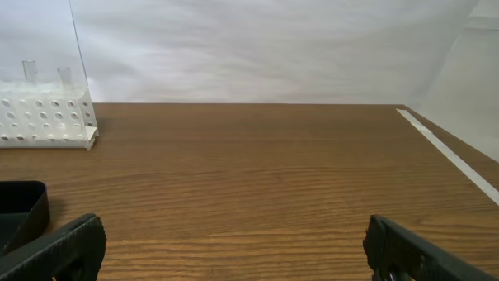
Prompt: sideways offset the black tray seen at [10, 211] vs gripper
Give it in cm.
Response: 27.1 to the left

